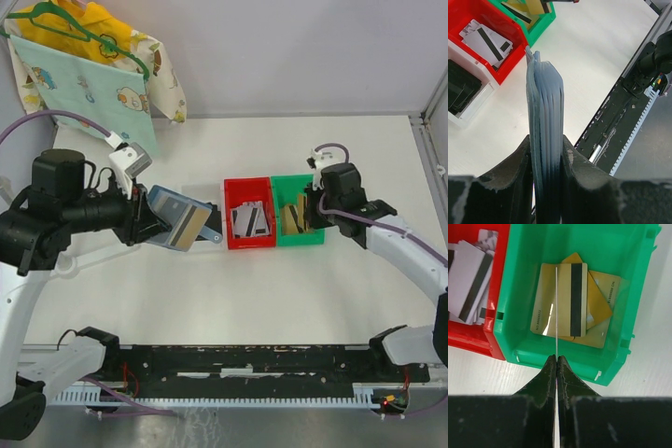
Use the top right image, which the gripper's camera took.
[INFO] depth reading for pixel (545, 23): 50 cm
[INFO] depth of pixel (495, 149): 44 cm
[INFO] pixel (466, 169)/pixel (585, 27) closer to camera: Pixel (466, 169)
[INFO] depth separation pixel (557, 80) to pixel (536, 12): 41 cm
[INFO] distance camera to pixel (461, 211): 3 cm
